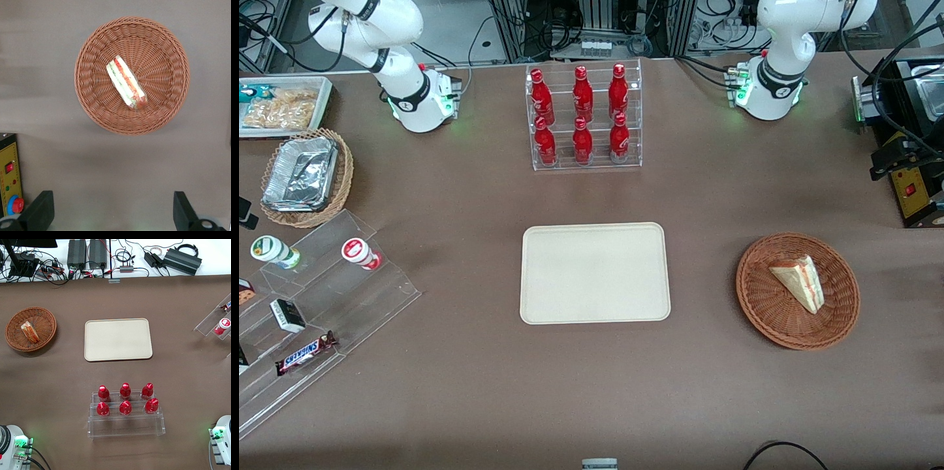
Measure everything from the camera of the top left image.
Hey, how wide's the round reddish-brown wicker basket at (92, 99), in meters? 0.292 meters
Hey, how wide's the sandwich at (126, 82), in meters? 0.052 meters
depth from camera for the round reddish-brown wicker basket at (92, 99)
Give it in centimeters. 56.5 centimeters
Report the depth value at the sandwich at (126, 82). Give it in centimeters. 48.0 centimeters
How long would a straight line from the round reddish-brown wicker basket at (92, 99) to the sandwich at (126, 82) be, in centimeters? 13.0 centimeters
